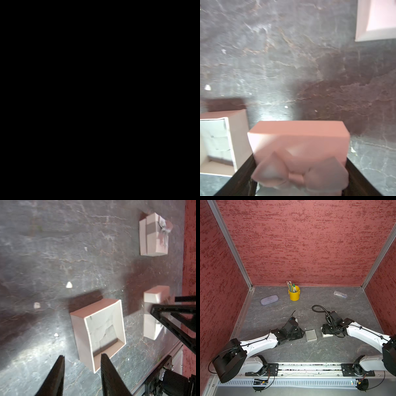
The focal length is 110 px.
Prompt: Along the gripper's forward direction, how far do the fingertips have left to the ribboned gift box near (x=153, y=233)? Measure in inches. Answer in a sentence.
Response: Ignoring sideways offset, the ribboned gift box near (x=153, y=233) is ahead of the fingertips along the tool axis by 8.1 inches.

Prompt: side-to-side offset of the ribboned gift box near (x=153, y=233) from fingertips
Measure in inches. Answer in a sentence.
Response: The side-to-side move that centers the gripper on the ribboned gift box near (x=153, y=233) is 5.9 inches right.

